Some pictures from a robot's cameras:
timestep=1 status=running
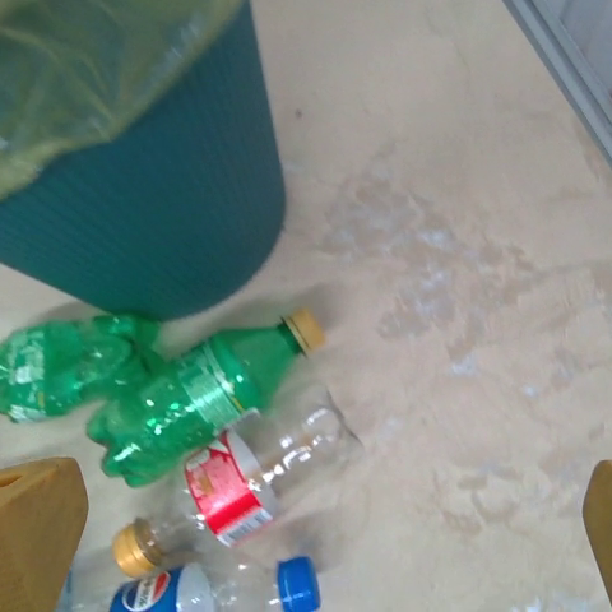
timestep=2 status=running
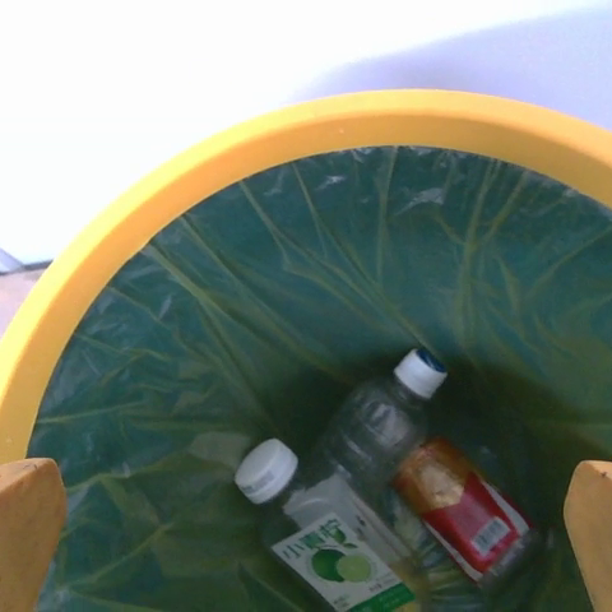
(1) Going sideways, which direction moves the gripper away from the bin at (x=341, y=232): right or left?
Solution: left
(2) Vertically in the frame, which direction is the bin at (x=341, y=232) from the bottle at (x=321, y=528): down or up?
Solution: up
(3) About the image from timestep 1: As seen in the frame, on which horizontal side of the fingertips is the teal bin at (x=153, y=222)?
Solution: left
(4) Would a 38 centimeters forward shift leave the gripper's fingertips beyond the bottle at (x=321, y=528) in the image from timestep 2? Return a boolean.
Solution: true
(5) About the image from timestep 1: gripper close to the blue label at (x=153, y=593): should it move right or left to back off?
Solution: right
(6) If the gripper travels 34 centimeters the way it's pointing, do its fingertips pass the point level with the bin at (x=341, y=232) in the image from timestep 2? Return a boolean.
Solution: true
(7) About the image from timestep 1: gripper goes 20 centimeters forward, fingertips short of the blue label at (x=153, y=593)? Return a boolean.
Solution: false
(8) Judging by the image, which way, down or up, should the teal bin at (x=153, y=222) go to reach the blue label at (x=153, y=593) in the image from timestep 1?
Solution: down
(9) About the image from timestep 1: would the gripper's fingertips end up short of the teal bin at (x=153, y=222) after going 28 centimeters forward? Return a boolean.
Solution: false
